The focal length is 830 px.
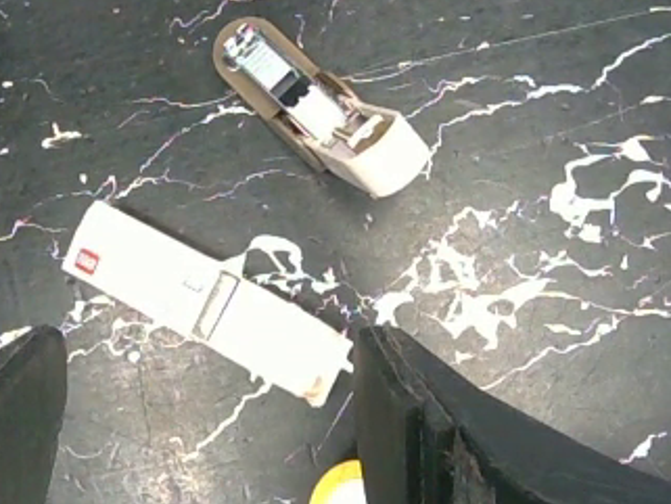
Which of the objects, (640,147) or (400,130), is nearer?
(400,130)

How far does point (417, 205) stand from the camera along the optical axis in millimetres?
308

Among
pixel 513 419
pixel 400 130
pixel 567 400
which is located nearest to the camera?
pixel 513 419

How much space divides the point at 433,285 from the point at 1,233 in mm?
169

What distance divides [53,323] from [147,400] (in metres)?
0.048

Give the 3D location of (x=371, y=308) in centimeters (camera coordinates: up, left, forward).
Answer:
(-2.1, -1.2, 30.6)

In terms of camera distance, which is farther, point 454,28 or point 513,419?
point 454,28

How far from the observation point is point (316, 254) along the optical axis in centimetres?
30.9

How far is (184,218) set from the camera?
0.311 metres

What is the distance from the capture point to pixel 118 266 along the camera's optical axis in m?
0.291

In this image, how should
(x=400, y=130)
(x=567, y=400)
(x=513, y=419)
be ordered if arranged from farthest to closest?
(x=567, y=400), (x=400, y=130), (x=513, y=419)

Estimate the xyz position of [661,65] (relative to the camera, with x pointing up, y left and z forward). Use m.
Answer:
(0.067, -0.117, 0.309)

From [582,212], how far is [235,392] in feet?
0.468

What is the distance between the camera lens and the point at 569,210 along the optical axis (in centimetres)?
30.6

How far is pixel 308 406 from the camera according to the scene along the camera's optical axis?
0.305 m

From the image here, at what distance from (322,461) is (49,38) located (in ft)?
0.643

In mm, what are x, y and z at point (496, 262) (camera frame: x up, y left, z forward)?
(-4, -58, 306)

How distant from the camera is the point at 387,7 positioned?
31.4 centimetres

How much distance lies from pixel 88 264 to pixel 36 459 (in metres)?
0.176

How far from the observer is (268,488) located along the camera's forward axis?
0.303 m

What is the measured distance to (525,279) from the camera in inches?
12.02

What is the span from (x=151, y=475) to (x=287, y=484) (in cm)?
5.1

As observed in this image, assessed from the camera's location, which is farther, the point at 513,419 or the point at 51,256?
the point at 51,256
